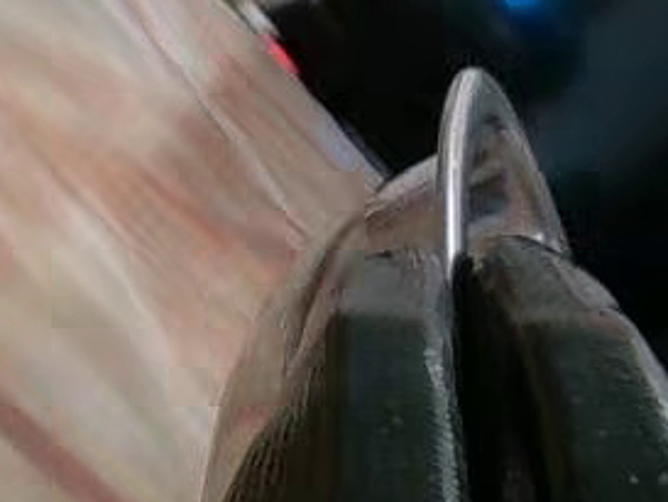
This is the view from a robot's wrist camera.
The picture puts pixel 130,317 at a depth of 0.372 metres.
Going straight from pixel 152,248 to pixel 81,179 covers 0.042 metres.
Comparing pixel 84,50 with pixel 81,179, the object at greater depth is pixel 84,50.
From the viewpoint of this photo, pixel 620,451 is 0.061 metres away.
